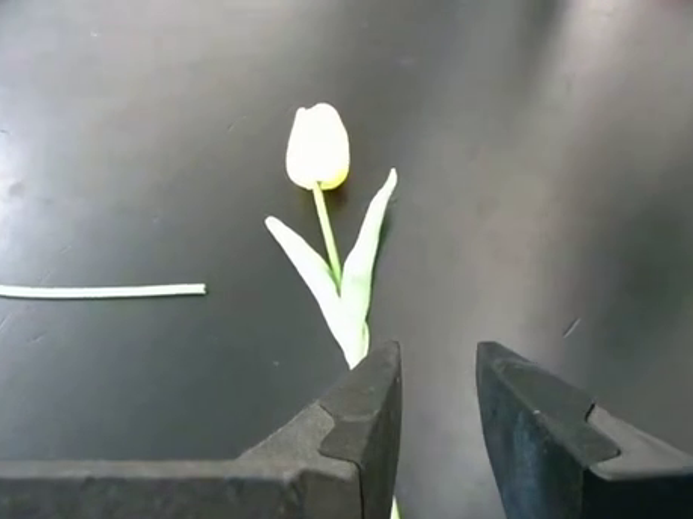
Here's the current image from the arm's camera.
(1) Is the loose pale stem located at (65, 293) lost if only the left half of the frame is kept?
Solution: no
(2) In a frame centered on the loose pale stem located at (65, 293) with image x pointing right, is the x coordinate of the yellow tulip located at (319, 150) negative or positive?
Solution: positive
